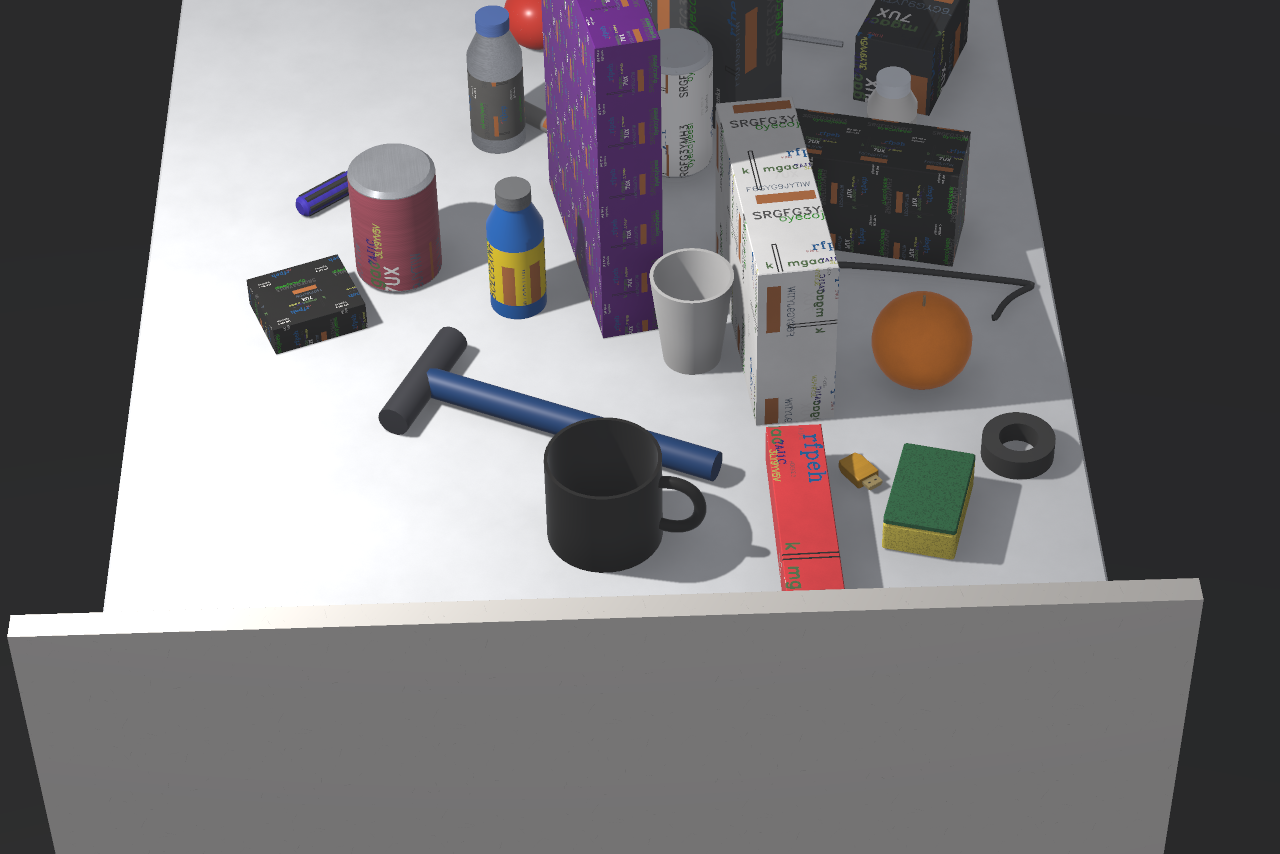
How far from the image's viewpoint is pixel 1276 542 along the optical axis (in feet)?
12.402

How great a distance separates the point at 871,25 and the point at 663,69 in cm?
23.1

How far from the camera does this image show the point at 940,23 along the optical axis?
2846 mm

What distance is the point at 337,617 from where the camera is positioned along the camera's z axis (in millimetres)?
2103

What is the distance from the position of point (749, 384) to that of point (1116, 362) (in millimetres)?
1524

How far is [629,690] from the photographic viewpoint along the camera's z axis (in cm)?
214.9

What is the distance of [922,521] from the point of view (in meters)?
2.439

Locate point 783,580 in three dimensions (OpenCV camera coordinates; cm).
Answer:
(11.0, 11.7, 241.0)

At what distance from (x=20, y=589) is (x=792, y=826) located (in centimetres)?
172.5

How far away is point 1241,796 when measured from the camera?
3.495 meters

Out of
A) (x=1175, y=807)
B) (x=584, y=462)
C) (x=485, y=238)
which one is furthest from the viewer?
(x=1175, y=807)

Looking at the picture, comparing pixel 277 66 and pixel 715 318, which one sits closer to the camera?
pixel 715 318

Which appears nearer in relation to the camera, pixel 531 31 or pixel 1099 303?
pixel 531 31

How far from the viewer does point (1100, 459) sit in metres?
3.889

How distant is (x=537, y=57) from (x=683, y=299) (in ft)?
1.364

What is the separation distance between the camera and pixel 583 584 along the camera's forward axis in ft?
8.014

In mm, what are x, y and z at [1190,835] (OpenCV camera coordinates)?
(604, 448, 3456)
